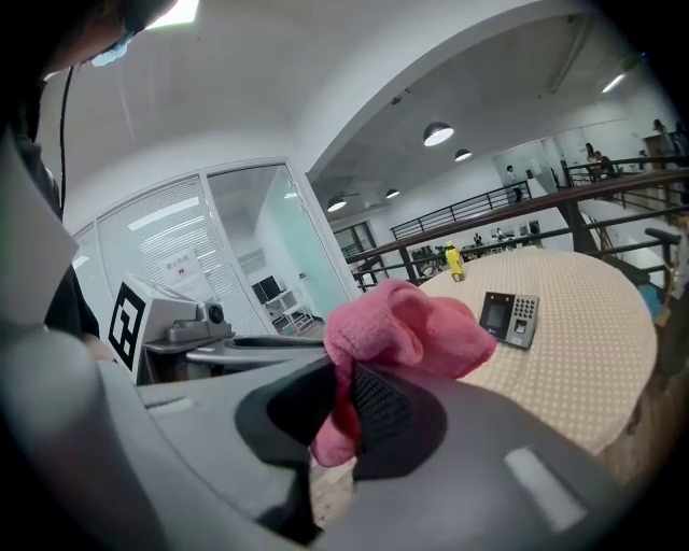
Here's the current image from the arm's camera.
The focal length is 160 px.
<question>What is the true 3D distance from the spot at pixel (225, 297) to the spot at pixel (293, 165)?
[a] 121 centimetres [b] 171 centimetres</question>
<answer>b</answer>
<question>Calculate the distance from the spot at pixel (242, 302) to the spot at pixel (204, 200).
[a] 284 centimetres [b] 105 centimetres [c] 173 centimetres [d] 64 centimetres</question>
<answer>b</answer>
<question>distance camera the spot at pixel (242, 302)
[a] 81 centimetres [b] 133 centimetres</question>
<answer>b</answer>
